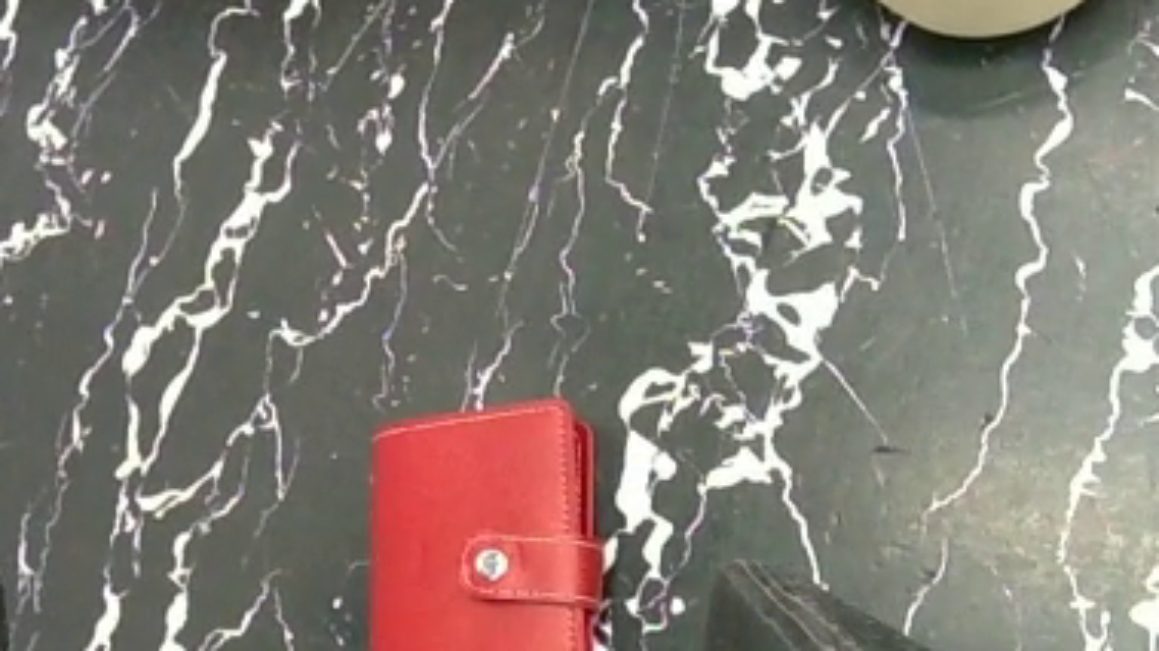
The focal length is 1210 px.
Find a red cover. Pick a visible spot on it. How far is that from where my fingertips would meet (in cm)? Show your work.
Where the fingertips would meet: at (352, 584), depth ≈ 14.9 cm
Red cover: at (481, 530), depth ≈ 37.6 cm
Ahead = object depth - fingertip depth = 37.6 - 14.9 = 22.7 cm
Right of the fingertips ≈ 2.8 cm
Down from the fingertips ≈ 0.9 cm
Straight-line distance = √(ahead² + right² + down²) = √(22.7² + 2.8² + 0.9²) = 22.9 cm
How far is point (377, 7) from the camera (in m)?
0.465
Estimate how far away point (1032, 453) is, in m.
0.324
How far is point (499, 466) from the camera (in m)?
0.378
